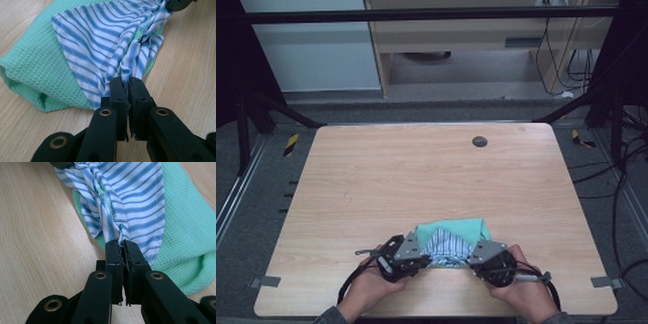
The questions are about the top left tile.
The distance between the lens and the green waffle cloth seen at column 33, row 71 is 10.8 cm.
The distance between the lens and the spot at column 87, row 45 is 11.9 cm.
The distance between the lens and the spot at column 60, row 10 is 13.5 cm.
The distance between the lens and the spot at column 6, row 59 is 10.2 cm.
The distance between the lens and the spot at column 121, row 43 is 11.6 cm.
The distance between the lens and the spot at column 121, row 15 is 14.5 cm.
